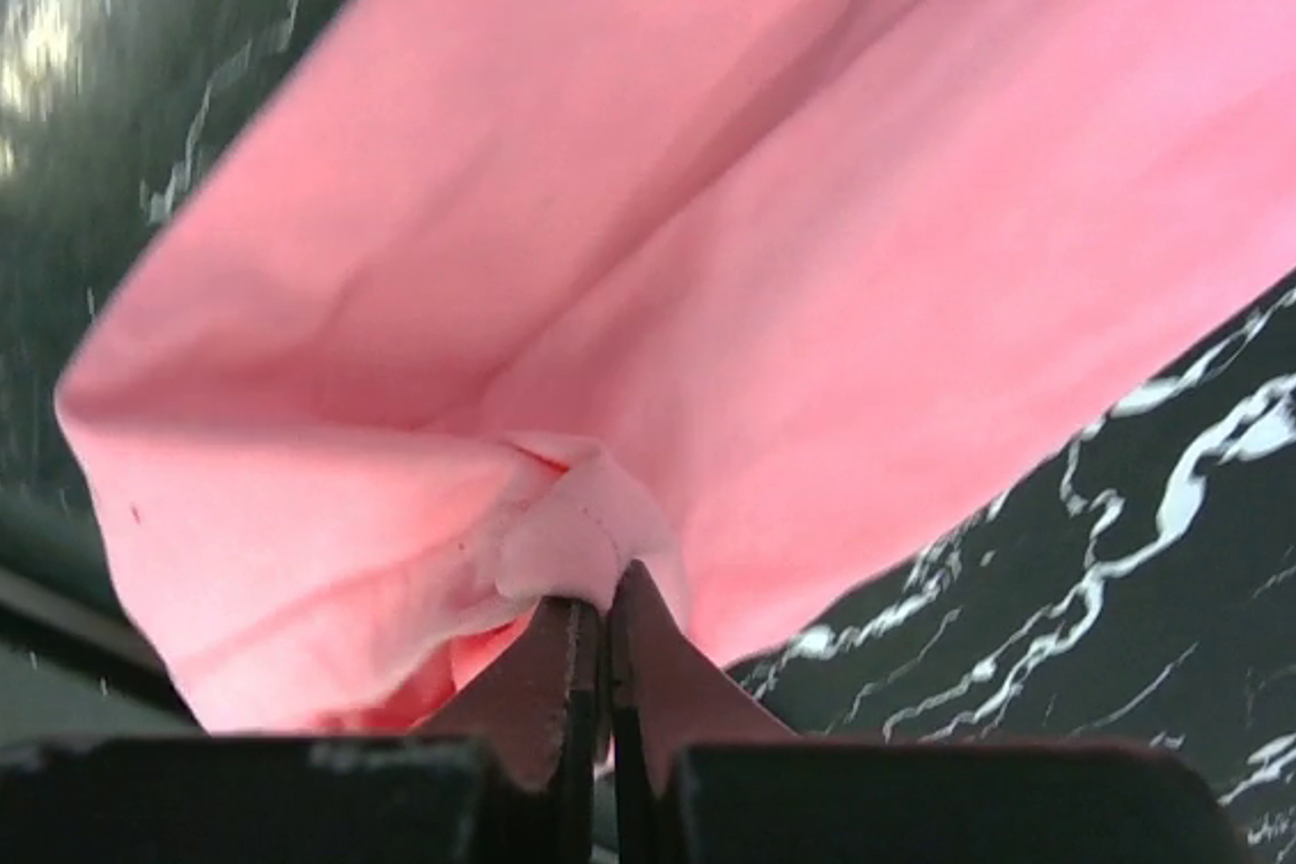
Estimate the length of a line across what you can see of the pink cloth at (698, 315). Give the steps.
Physical size ≈ 24.3 cm
Endpoints: (104, 315), (1228, 315)
Size in pixels = 1228 − 104 = 1124 px
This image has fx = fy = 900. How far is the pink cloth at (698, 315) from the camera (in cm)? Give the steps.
Distance = focal length × physical size / size in pixels = 900 × 24.3 / 1124 = 19.5 cm
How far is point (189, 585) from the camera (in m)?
0.186
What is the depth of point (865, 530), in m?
0.220
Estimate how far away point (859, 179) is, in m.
0.177
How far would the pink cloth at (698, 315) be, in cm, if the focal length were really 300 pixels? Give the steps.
Distance = focal length × physical size / size in pixels = 300 × 24.3 / 1124 = 6.5 cm
